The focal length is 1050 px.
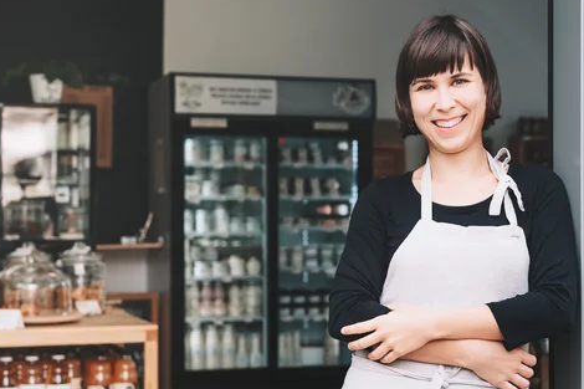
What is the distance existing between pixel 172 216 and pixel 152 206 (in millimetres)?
162

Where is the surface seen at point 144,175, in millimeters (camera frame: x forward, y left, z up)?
(6140, 857, 108)

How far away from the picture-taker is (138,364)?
3930 millimetres

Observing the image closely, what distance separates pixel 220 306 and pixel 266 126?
1216 mm

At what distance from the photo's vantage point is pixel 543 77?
4819 mm

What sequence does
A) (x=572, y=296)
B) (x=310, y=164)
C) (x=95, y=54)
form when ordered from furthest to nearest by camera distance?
(x=310, y=164)
(x=95, y=54)
(x=572, y=296)

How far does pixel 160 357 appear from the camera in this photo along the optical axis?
6.47 metres

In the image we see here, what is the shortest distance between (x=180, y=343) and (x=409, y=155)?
1.89 meters

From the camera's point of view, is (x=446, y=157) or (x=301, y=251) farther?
(x=301, y=251)

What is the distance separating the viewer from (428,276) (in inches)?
84.5

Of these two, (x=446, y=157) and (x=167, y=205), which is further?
(x=167, y=205)

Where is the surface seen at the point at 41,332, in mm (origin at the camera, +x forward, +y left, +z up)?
(3600, 854, -471)

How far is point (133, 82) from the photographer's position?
6026 mm

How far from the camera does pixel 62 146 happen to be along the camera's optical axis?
572 centimetres

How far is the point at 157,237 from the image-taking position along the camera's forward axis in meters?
6.17

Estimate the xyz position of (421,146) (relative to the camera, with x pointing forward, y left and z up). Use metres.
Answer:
(6.74, -0.84, 0.31)

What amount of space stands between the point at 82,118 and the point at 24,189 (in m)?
0.51

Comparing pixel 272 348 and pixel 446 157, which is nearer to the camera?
pixel 446 157

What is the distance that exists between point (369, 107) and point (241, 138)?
853 millimetres

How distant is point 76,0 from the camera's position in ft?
18.2

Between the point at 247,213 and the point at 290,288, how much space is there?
0.58m

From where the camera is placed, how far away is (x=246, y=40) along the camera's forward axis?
21.7 feet

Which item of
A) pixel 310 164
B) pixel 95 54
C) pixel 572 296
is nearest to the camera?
pixel 572 296
